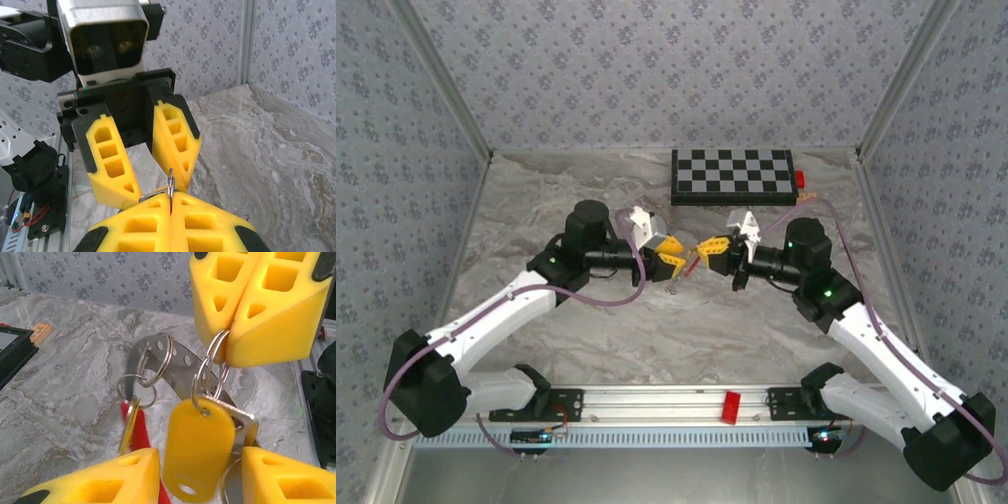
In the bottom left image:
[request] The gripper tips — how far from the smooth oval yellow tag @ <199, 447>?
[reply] 0.5 cm
